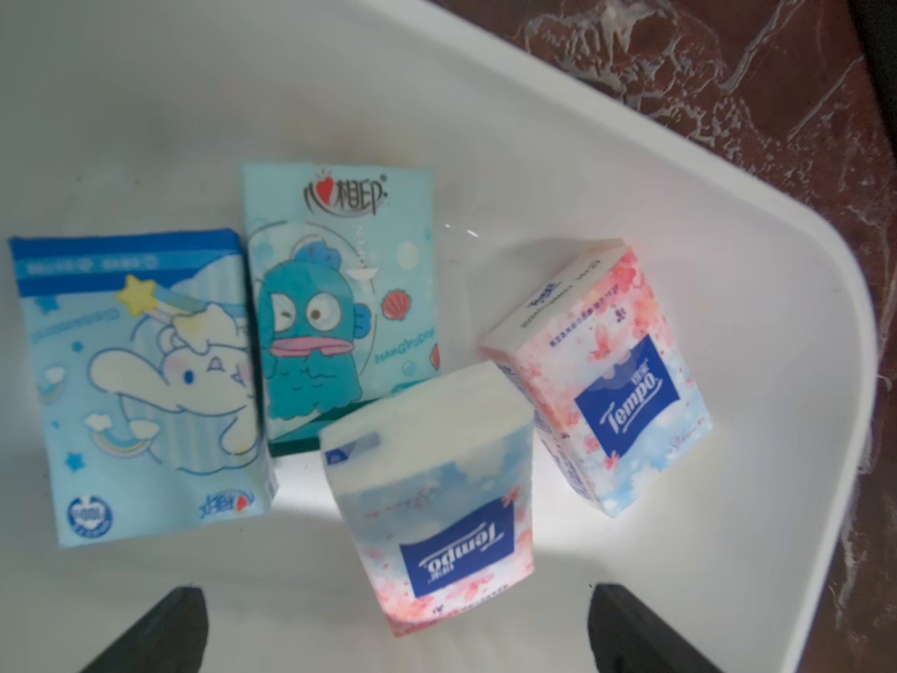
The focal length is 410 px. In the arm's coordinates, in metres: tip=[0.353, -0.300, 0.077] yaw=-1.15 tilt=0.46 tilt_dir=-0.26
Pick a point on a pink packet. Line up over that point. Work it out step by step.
Pink packet: pixel (433, 501)
Going straight down, the gripper lands at: (381, 566)
Offset right in the picture ≈ 0.011 m
Offset up in the picture ≈ 0.019 m
Picture right, in the arm's axes = (cos(yaw), sin(yaw)) = (cos(-1.15), sin(-1.15)) = (0.408, -0.913)
Picture up, in the arm's axes = (-sin(yaw), cos(yaw)) = (0.913, 0.408)
Move = offset right * picture right + offset up * picture up = 0.011 * (0.408, -0.913) + 0.019 * (0.913, 0.408) = (0.022, -0.002) m
Goal = tip + move = (0.353, -0.300) + (0.022, -0.002) = (0.375, -0.302) m
Distance to move = sqrt(0.022^2 + (-0.002)^2) = 0.022 m
Lined up before the move (within 0.02 m)? 0.022 >= 0.02, so no
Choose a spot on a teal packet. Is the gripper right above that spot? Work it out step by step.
Teal packet: pixel (336, 294)
Going straight down, the gripper lands at: (381, 566)
Offset right in the picture ≈ -0.008 m
Offset up in the picture ≈ 0.067 m
Picture right, in the arm's axes = (cos(yaw), sin(yaw)) = (cos(-1.15), sin(-1.15)) = (0.408, -0.913)
Picture up, in the arm's axes = (-sin(yaw), cos(yaw)) = (0.913, 0.408)
Move = offset right * picture right + offset up * picture up = -0.008 * (0.408, -0.913) + 0.067 * (0.913, 0.408) = (0.058, 0.035) m
Goal = tip + move = (0.353, -0.300) + (0.058, 0.035) = (0.411, -0.265) m
Distance to move = sqrt(0.058^2 + 0.035^2) = 0.068 m
Lined up (within 0.02 m)? 0.068 >= 0.02, so no
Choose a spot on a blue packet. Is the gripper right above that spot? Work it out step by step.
Blue packet: pixel (139, 385)
Going straight down, the gripper lands at: (381, 566)
Offset right in the picture ≈ -0.057 m
Offset up in the picture ≈ 0.046 m
Picture right, in the arm's axes = (cos(yaw), sin(yaw)) = (cos(-1.15), sin(-1.15)) = (0.408, -0.913)
Picture up, in the arm's axes = (-sin(yaw), cos(yaw)) = (0.913, 0.408)
Move = offset right * picture right + offset up * picture up = -0.057 * (0.408, -0.913) + 0.046 * (0.913, 0.408) = (0.019, 0.071) m
Goal = tip + move = (0.353, -0.300) + (0.019, 0.071) = (0.372, -0.229) m
Distance to move = sqrt(0.019^2 + 0.071^2) = 0.073 m
Lined up (within 0.02 m)? 0.073 >= 0.02, so no
